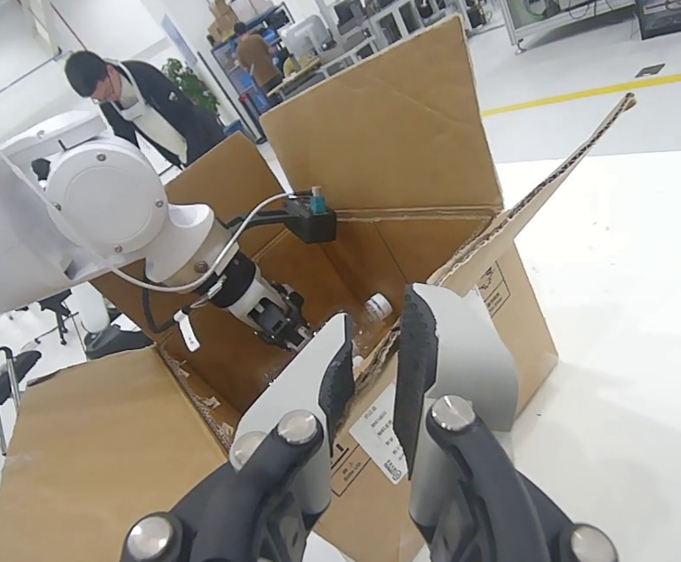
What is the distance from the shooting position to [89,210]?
0.309 meters

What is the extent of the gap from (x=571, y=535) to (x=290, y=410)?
6.0 centimetres

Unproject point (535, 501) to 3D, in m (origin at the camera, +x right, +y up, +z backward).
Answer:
(0.035, -0.041, -0.069)

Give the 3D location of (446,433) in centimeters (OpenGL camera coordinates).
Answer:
(2.0, -3.0, -7.7)

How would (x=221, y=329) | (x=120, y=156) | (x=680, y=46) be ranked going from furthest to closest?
(x=680, y=46), (x=221, y=329), (x=120, y=156)

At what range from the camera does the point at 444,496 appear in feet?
0.251

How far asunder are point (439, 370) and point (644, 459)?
0.890 ft

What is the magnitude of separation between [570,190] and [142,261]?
522 mm

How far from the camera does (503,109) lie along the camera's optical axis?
288.7 centimetres

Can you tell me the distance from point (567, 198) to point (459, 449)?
558mm

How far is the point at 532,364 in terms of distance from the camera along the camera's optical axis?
0.327 meters

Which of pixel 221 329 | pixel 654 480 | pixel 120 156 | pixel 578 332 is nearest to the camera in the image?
pixel 654 480

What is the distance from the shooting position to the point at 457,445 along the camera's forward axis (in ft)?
0.244

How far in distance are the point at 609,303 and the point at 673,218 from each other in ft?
0.442

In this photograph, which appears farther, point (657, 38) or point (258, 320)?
point (657, 38)

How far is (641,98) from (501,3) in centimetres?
223.4

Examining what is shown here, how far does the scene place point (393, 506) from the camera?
25.1 cm

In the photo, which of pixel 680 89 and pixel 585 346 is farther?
pixel 680 89

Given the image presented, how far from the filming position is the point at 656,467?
0.247 metres

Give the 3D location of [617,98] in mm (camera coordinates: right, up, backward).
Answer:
(1438, 962, -2124)

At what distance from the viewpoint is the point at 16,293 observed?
0.327 meters

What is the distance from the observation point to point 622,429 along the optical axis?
280 millimetres

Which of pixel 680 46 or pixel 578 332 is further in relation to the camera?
pixel 680 46
